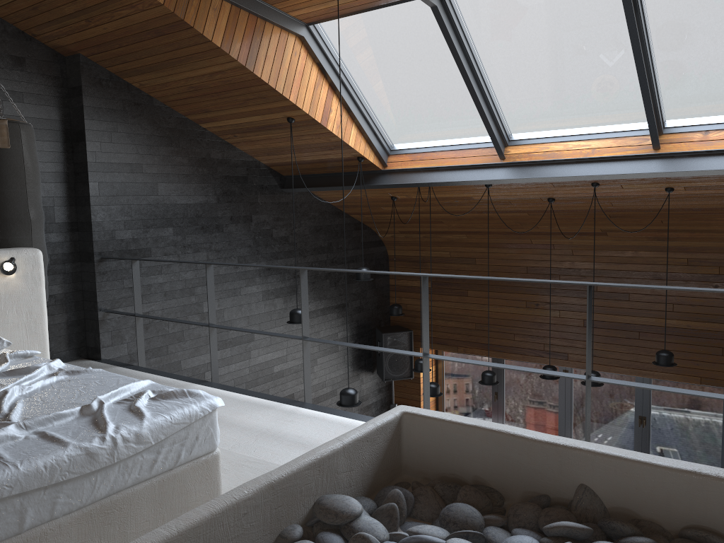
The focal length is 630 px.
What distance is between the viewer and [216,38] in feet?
15.3

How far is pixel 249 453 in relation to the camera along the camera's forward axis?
11.1 feet

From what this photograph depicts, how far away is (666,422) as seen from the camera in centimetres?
766

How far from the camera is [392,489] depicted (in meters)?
2.04

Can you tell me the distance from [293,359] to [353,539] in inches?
236

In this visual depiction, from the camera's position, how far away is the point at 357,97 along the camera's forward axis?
19.8 ft

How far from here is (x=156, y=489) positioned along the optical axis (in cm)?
209

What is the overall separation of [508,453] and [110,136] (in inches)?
187

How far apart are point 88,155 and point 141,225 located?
0.77 m

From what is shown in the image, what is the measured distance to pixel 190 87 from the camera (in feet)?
18.0

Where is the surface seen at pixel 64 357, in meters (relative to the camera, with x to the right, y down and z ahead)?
(-2.59, 0.76, 5.46)

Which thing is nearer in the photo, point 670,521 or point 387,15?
point 670,521

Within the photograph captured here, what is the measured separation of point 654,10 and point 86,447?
4.37 metres

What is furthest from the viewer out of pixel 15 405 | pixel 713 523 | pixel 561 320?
pixel 561 320

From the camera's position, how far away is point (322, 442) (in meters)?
3.50

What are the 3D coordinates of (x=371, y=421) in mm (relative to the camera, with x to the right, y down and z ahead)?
(33, 518, 2145)

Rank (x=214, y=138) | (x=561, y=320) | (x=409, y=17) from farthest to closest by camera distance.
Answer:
(x=561, y=320) → (x=214, y=138) → (x=409, y=17)

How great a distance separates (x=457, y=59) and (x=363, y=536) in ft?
13.6

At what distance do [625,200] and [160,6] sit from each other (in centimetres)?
445

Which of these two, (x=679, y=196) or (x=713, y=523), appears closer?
(x=713, y=523)

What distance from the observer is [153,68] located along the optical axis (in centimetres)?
526

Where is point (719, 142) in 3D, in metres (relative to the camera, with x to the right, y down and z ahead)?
(2.72, -0.97, 4.77)

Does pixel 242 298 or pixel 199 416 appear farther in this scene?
pixel 242 298
